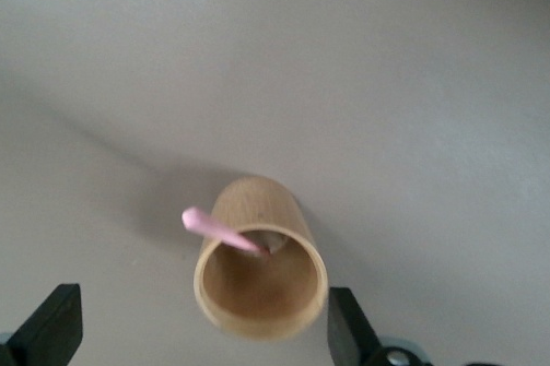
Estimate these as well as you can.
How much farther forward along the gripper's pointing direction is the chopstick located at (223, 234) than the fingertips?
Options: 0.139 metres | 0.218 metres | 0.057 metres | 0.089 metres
0.089 metres
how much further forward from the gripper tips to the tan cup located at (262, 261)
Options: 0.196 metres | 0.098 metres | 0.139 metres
0.196 metres
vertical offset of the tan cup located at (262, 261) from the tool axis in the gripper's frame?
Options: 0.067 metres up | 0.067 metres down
0.067 metres down
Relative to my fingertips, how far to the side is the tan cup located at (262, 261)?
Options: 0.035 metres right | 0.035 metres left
0.035 metres right
